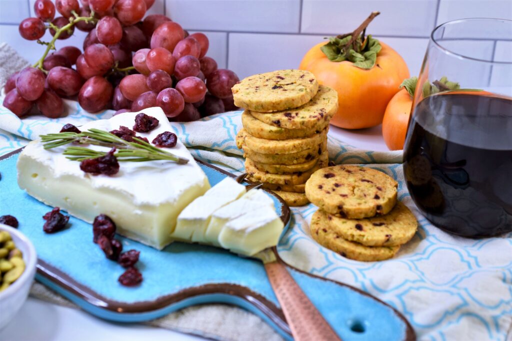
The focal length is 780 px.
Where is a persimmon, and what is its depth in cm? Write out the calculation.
Position in the image: (357, 76)
Opposite edges: (336, 37), (382, 121)
Apparent span = √((382 - 336)² + (121 - 37)²) = 96 px
Actual span ≈ 7.4 cm
Depth = focal length × actual span / apparent span = 780 × 7.4 / 96 = 60.1 cm
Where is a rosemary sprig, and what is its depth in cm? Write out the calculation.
Position in the image: (108, 142)
Opposite edges: (41, 139), (188, 160)
Apparent span = √((188 - 41)² + (160 - 139)²) = 148 px
Actual span ≈ 9.2 cm
Depth = focal length × actual span / apparent span = 780 × 9.2 / 148 = 48.5 cm
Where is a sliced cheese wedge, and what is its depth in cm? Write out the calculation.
Position in the image: (205, 210)
Opposite edges: (176, 239), (235, 181)
Apparent span = √((235 - 176)² + (239 - 181)²) = 83 px
Actual span ≈ 4.8 cm
Depth = focal length × actual span / apparent span = 780 × 4.8 / 83 = 45.1 cm
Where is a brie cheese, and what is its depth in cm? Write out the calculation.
Position in the image: (120, 191)
Opposite edges: (19, 171), (201, 194)
Apparent span = √((201 - 19)² + (194 - 171)²) = 183 px
Actual span ≈ 11.0 cm
Depth = focal length × actual span / apparent span = 780 × 11.0 / 183 = 46.9 cm
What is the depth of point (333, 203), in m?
0.463
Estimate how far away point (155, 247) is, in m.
0.455
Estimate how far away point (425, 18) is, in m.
0.667
